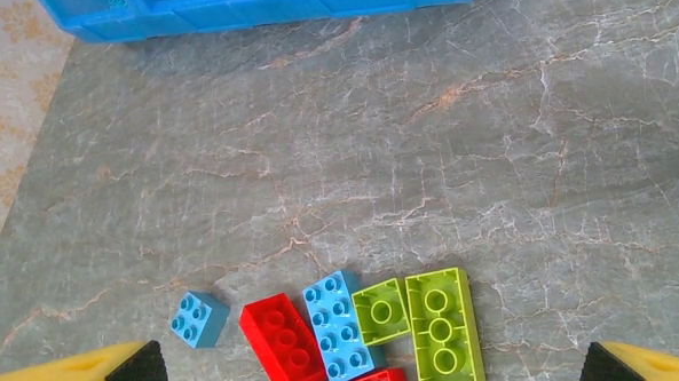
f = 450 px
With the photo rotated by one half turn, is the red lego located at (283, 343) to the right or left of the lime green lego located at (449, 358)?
Right.
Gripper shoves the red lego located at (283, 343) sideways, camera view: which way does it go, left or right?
Left.
